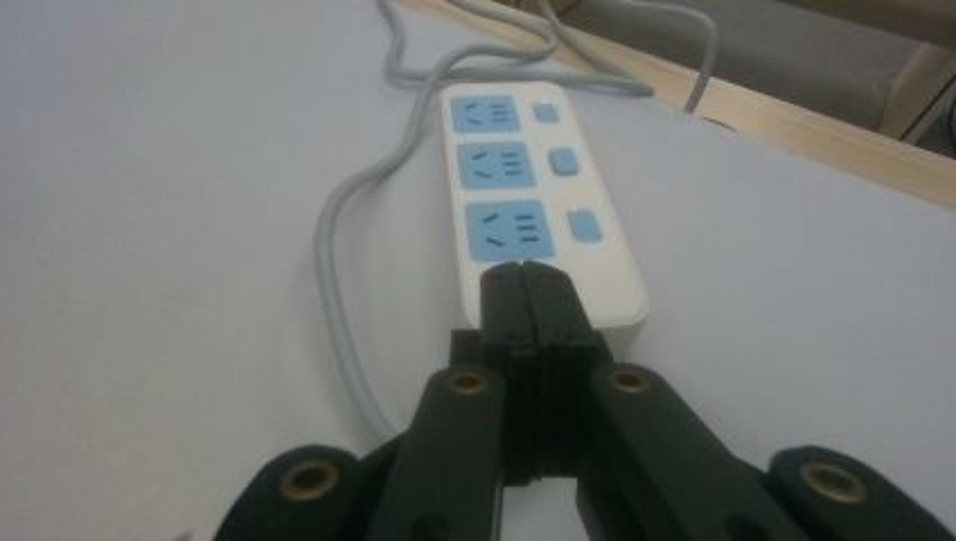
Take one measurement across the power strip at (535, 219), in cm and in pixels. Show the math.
Actual size ≈ 6.9 cm
Endpoints: (457, 229), (611, 211)
Apparent size = √((611 - 457)² + (229 - 211)²) = 155 px
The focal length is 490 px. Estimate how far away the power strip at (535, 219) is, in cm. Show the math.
Distance from the camera = focal length · actual size / apparent size = 490 · 6.9 / 155 = 21.8 cm
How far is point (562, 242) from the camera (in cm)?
20.3
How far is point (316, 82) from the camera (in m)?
0.326
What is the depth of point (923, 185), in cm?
31.3
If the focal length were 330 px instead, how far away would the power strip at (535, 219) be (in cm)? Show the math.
Distance from the camera = focal length · actual size / apparent size = 330 · 6.9 / 155 = 14.7 cm
